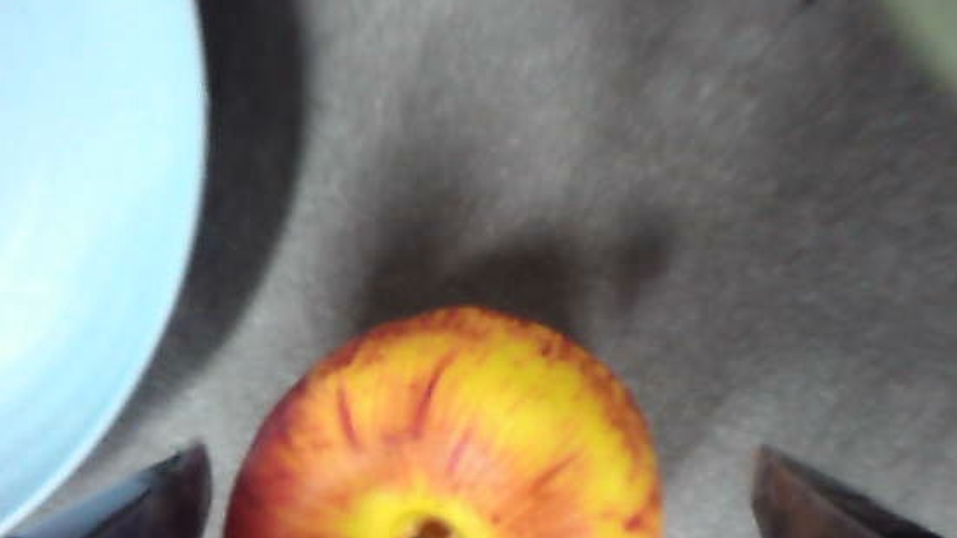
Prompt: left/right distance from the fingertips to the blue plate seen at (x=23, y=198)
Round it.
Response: Lining my fingers up with the blue plate seen at (x=23, y=198) takes a sideways move of 9 centimetres to the left.

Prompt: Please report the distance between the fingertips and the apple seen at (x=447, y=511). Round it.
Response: The distance separating the apple seen at (x=447, y=511) from the fingertips is 3 centimetres.

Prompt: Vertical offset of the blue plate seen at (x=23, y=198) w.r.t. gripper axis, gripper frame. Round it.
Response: From the hand camera's perspective, the blue plate seen at (x=23, y=198) is offset from the gripper centerline by 4 centimetres up.

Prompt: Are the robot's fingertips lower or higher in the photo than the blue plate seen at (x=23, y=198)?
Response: The robot's fingertips are lower in the photo.

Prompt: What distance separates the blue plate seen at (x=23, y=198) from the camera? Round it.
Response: The camera is separated from the blue plate seen at (x=23, y=198) by 16 centimetres.

